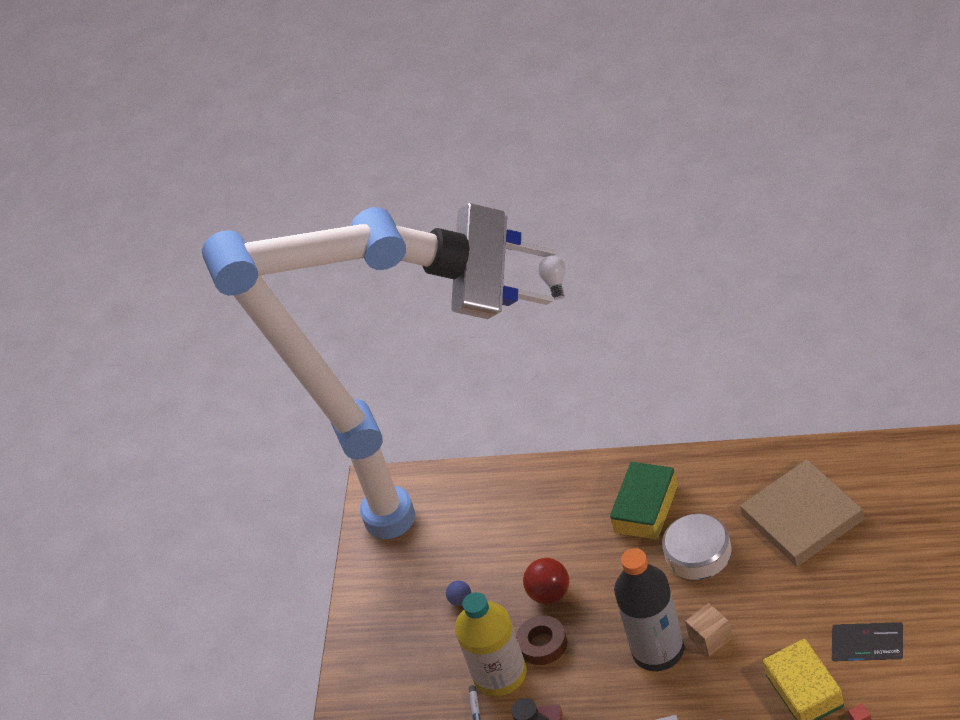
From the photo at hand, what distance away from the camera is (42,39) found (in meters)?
5.68

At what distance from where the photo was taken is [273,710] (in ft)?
14.32

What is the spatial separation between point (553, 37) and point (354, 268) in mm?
705

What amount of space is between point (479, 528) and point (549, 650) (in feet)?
0.79

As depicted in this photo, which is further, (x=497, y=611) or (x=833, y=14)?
(x=833, y=14)

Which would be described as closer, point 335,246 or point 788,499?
point 335,246

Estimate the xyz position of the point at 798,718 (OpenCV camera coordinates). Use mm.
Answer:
(380, 427, 3093)

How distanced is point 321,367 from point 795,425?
1.54 m

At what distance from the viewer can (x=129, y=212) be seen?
5255 mm

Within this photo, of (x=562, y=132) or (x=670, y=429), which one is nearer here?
(x=670, y=429)

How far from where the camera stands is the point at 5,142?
5.48 metres

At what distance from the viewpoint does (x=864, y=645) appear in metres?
3.16

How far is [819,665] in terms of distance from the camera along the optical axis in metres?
3.11

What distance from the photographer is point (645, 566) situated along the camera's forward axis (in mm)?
3082

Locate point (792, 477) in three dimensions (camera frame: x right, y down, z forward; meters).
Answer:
(0.401, 0.151, 3.328)

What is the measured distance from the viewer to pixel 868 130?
16.328 feet

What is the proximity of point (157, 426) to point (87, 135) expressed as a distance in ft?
2.84
